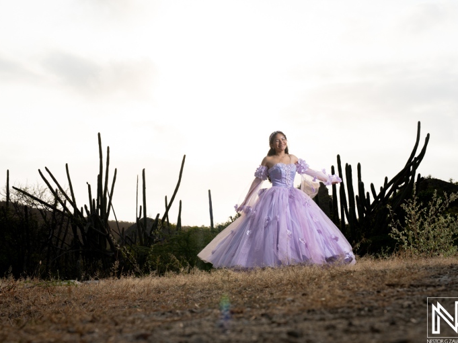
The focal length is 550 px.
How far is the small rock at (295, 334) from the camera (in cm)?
363.5
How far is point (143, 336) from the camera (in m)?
3.844
